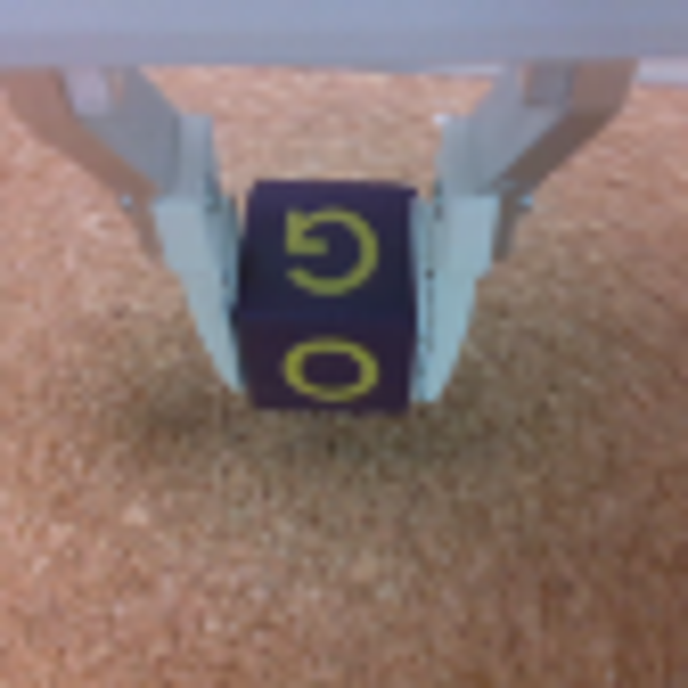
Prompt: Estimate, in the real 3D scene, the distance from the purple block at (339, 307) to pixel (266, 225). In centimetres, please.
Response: 2.5 cm.

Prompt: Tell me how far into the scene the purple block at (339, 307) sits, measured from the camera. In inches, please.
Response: 6.7 in.

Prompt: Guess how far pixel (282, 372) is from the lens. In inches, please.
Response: 7.3 in.

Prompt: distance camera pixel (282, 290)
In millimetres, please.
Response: 171 mm.

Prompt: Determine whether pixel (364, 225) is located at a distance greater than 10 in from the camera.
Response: No.

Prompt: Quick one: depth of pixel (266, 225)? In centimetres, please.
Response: 17.8 cm.

